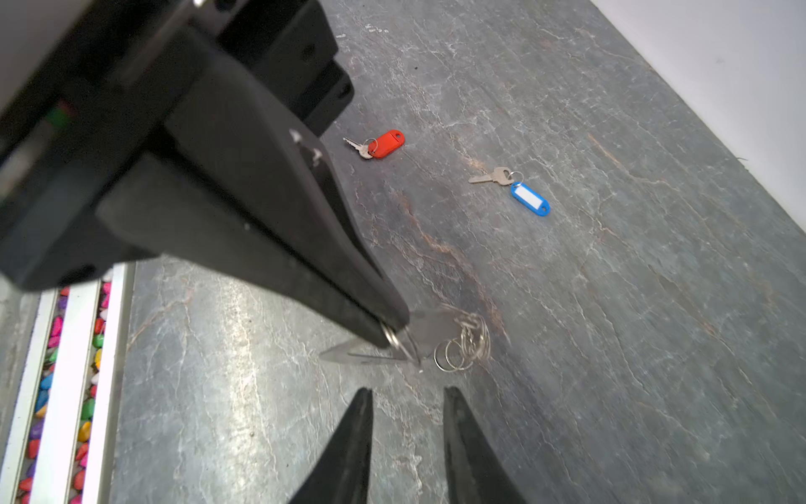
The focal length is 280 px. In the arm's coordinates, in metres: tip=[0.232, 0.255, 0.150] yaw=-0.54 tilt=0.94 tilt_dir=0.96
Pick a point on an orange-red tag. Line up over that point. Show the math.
Orange-red tag: pixel (390, 140)
Spot straight below the gripper: (386, 399)
Gap right in the picture: about -0.001 m
Gap up in the picture: about 0.247 m
Picture right, in the arm's axes = (cos(yaw), sin(yaw)) = (cos(-0.54), sin(-0.54)) = (0.858, -0.514)
Picture up, in the arm's axes = (-sin(yaw), cos(yaw)) = (0.514, 0.858)
Move = gap right * picture right + gap up * picture up = -0.001 * (0.858, -0.514) + 0.247 * (0.514, 0.858) = (0.126, 0.212) m
New position = tip + move = (0.232, 0.255) + (0.126, 0.212) = (0.358, 0.467) m
Distance to move = sqrt(0.126^2 + 0.212^2) = 0.247 m
Lined up before the move (within 0.02 m)? 0.247 >= 0.02, so no
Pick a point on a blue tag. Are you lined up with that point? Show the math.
Blue tag: pixel (524, 195)
Spot straight below the gripper: (386, 399)
Gap right in the picture: about 0.147 m
Gap up in the picture: about 0.185 m
Picture right, in the arm's axes = (cos(yaw), sin(yaw)) = (cos(-0.54), sin(-0.54)) = (0.858, -0.514)
Picture up, in the arm's axes = (-sin(yaw), cos(yaw)) = (0.514, 0.858)
Move = gap right * picture right + gap up * picture up = 0.147 * (0.858, -0.514) + 0.185 * (0.514, 0.858) = (0.221, 0.083) m
New position = tip + move = (0.232, 0.255) + (0.221, 0.083) = (0.453, 0.338) m
Distance to move = sqrt(0.221^2 + 0.083^2) = 0.236 m
Lined up (within 0.02 m)? 0.236 >= 0.02, so no
